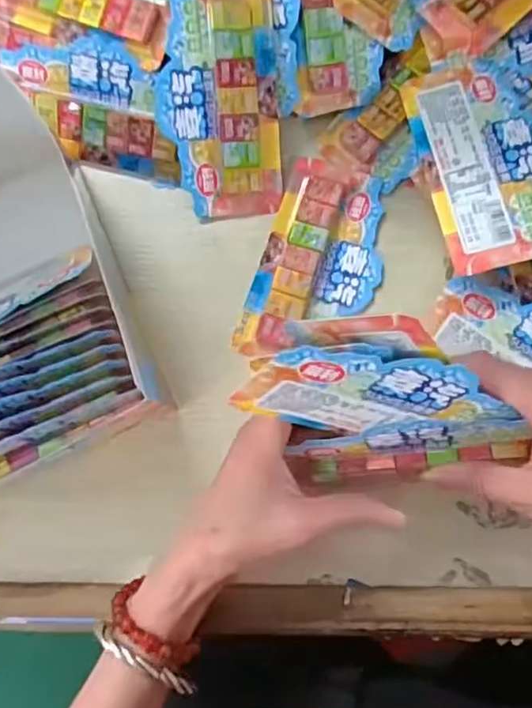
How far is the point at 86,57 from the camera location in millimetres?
399

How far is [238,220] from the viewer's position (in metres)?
0.42

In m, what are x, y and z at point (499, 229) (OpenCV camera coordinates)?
(0.141, -0.076, 0.364)

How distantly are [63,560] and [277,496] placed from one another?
0.573ft

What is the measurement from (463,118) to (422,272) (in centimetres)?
10.6

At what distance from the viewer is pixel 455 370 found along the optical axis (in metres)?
0.27

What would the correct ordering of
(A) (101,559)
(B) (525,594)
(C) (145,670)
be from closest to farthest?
(C) (145,670) → (B) (525,594) → (A) (101,559)

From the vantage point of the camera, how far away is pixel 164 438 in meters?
0.40

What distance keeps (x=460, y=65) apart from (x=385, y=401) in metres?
0.25

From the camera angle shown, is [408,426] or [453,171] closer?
[408,426]

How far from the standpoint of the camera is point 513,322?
0.38 m

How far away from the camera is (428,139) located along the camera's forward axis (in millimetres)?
390

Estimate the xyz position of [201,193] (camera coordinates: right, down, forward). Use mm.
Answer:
(-44, -111, 414)

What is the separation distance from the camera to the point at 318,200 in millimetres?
409

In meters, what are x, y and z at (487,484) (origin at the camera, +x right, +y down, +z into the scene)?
(0.112, 0.066, 0.304)

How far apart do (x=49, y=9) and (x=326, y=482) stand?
14.10 inches

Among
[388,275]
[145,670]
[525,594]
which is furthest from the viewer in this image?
[388,275]

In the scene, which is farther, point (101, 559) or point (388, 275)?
point (388, 275)

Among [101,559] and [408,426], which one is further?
[101,559]

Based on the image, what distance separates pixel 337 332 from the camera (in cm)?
26.4

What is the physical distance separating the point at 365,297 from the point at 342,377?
0.15m

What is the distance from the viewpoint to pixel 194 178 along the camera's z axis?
1.346ft

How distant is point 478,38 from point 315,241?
167 millimetres
